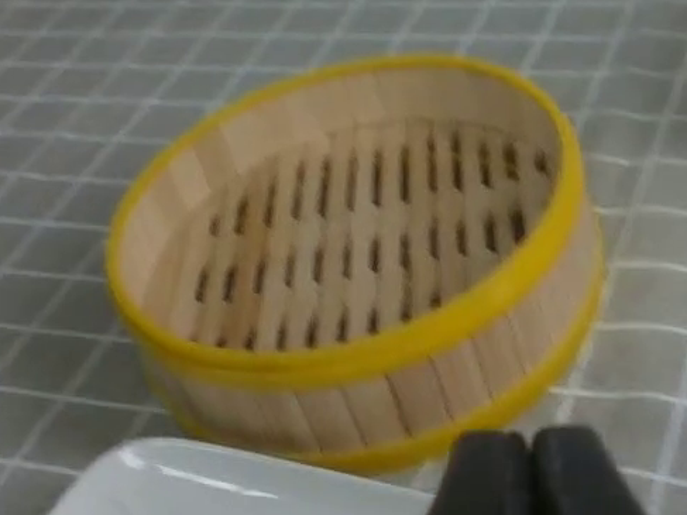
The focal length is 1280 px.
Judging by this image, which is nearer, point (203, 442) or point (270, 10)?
point (203, 442)

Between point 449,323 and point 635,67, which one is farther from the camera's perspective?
point 635,67

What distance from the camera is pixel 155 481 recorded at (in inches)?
21.57

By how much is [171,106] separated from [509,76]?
0.280 meters

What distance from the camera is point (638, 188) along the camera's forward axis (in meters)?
0.644

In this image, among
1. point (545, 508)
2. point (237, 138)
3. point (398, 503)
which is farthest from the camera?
point (237, 138)

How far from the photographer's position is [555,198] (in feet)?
1.772

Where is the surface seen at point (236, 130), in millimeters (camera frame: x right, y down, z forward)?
(-55, -65, 663)

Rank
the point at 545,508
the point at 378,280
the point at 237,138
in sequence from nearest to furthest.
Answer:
the point at 545,508, the point at 378,280, the point at 237,138

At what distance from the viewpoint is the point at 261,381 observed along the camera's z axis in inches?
20.32

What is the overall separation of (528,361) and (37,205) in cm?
36.1

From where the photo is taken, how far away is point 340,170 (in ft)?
2.213

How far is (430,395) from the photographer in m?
0.516

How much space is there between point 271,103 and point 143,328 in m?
0.172

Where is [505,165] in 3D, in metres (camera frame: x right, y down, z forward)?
(0.081, -0.046, 0.632)

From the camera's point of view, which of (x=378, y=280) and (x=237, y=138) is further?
(x=237, y=138)

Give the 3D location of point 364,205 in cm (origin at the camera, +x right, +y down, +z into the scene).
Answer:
(1.1, -2.6, 64.7)

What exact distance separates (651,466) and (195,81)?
1.503 feet

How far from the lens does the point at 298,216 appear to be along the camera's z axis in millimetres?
651

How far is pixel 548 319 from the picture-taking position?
536 millimetres

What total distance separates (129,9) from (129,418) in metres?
0.452

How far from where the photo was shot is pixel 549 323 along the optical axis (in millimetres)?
536

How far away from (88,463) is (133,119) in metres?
0.306
